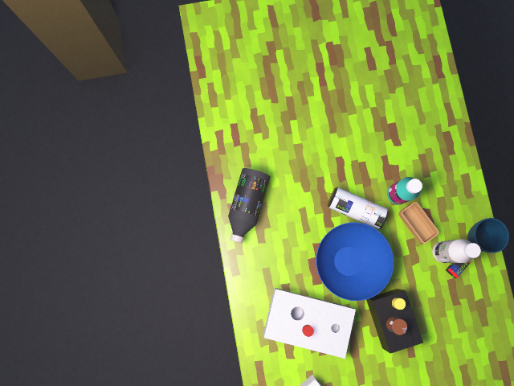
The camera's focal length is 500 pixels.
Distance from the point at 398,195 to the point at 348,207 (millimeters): 115
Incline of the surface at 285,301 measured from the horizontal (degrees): 0
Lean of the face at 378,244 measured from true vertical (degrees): 33
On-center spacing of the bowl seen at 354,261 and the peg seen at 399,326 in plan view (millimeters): 160
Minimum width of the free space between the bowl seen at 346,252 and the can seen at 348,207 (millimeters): 23
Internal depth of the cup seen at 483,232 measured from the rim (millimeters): 62
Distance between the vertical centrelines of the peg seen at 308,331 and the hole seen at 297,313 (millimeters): 41
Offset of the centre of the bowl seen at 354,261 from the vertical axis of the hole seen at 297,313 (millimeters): 170
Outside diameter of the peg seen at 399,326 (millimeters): 33
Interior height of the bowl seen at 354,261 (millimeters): 71
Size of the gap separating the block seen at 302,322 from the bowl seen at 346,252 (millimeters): 17
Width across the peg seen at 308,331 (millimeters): 23
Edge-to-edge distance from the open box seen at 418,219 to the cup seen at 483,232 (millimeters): 68
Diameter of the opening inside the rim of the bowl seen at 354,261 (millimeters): 169
